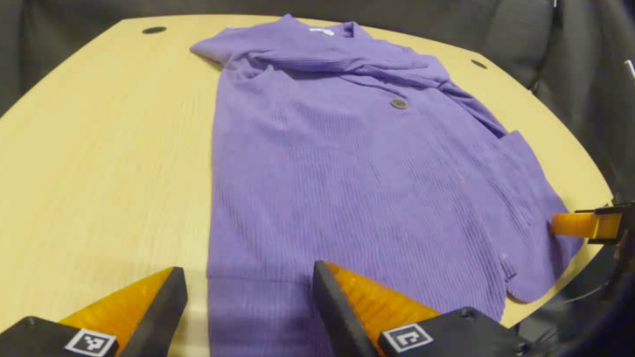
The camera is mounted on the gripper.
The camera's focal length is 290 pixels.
**Question:** What distance separates point (410, 286) from the camera?
**Answer:** ~19.8 centimeters.

**Question:** Point (297, 38) nearer to the lens than point (325, 111)?
**Answer:** No.

**Question:** At what distance from the camera does point (352, 220) appear?
**Answer:** ~23.6 centimeters.

**Question:** From point (410, 286), how far is point (352, 220)?
**Answer:** ~8.2 centimeters.

**Question:** i need the depth for point (22, 168)
**Answer:** ~17.9 centimeters.

